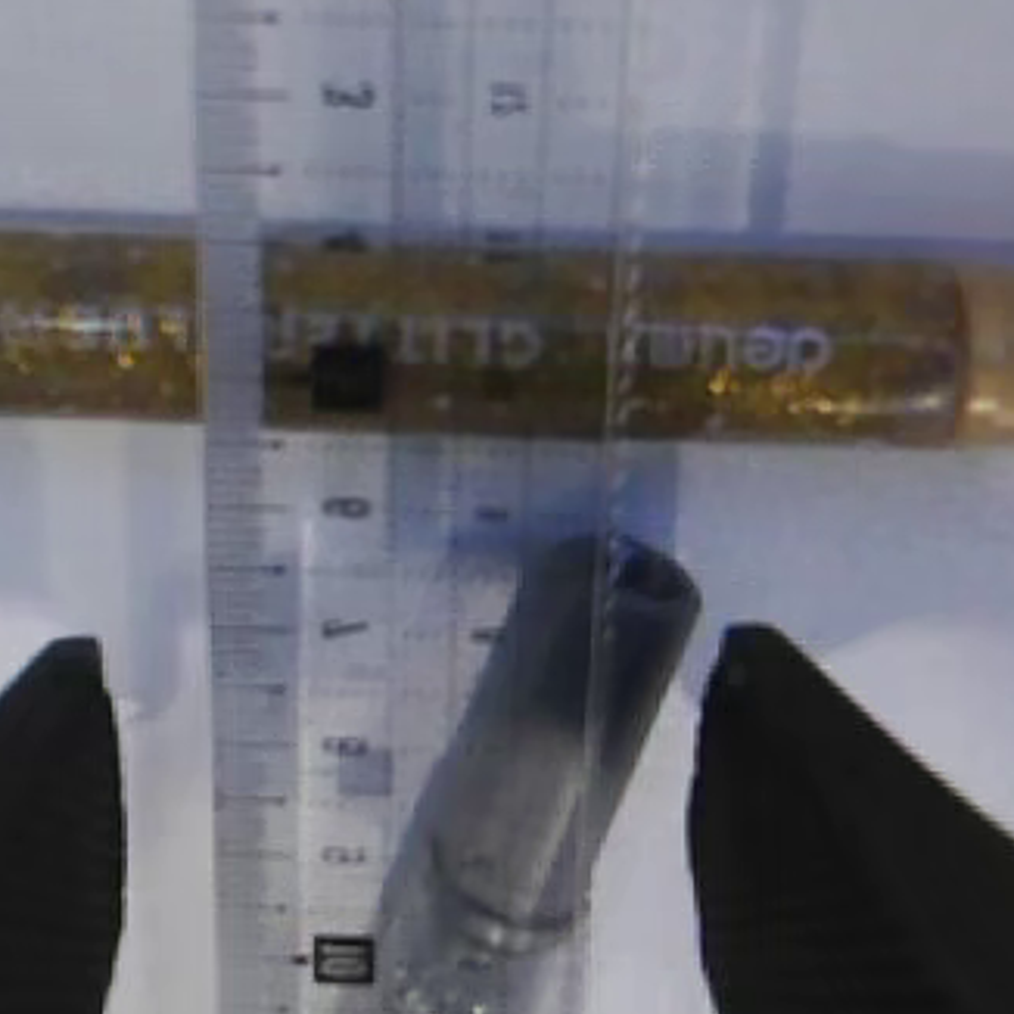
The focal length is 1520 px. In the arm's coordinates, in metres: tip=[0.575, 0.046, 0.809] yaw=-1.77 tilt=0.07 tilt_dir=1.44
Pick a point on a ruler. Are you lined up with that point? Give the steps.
Ruler: at (440, 135)
Where the gripper would land: (400, 676)
Offset right in the picture ≈ 0.002 m
Offset up in the picture ≈ 0.043 m
Picture right, in the arm's axes = (cos(yaw), sin(yaw)) = (cos(-1.77), sin(-1.77)) = (-0.198, -0.980)
Picture up, in the arm's axes = (-sin(yaw), cos(yaw)) = (0.980, -0.198)
Move = offset right * picture right + offset up * picture up = 0.002 * (-0.198, -0.980) + 0.043 * (0.980, -0.198) = (0.042, -0.010) m
Target = tip + move = (0.575, 0.046) + (0.042, -0.010) = (0.617, 0.036) m
Length of the move = sqrt(0.042^2 + (-0.010)^2) = 0.043 m
Lined up (within 0.02 m)? 0.043 >= 0.02, so no
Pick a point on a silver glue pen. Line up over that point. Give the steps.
Silver glue pen: at (517, 835)
Where the gripper would land: (400, 676)
Offset right in the picture ≈ 0.009 m
Offset up in the picture ≈ -0.014 m
Picture right, in the arm's axes = (cos(yaw), sin(yaw)) = (cos(-1.77), sin(-1.77)) = (-0.198, -0.980)
Picture up, in the arm's axes = (-sin(yaw), cos(yaw)) = (0.980, -0.198)
Move = offset right * picture right + offset up * picture up = 0.009 * (-0.198, -0.980) + (-0.014) * (0.980, -0.198) = (-0.016, -0.006) m
Target = tip + move = (0.575, 0.046) + (-0.016, -0.006) = (0.559, 0.040) m
Length of the move = sqrt((-0.016)^2 + (-0.006)^2) = 0.017 m
Lined up before moving (within 0.02 m)? 0.017 < 0.02, so yes
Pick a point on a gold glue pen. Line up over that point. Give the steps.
Gold glue pen: at (349, 328)
Where the gripper would land: (400, 676)
Offset right in the picture ≈ -0.004 m
Offset up in the picture ≈ 0.030 m
Picture right, in the arm's axes = (cos(yaw), sin(yaw)) = (cos(-1.77), sin(-1.77)) = (-0.198, -0.980)
Picture up, in the arm's axes = (-sin(yaw), cos(yaw)) = (0.980, -0.198)
Move = offset right * picture right + offset up * picture up = -0.004 * (-0.198, -0.980) + 0.030 * (0.980, -0.198) = (0.030, -0.002) m
Target = tip + move = (0.575, 0.046) + (0.030, -0.002) = (0.605, 0.044) m
Length of the move = sqrt(0.030^2 + (-0.002)^2) = 0.030 m
Lined up before moving (within 0.02 m)? 0.030 >= 0.02, so no
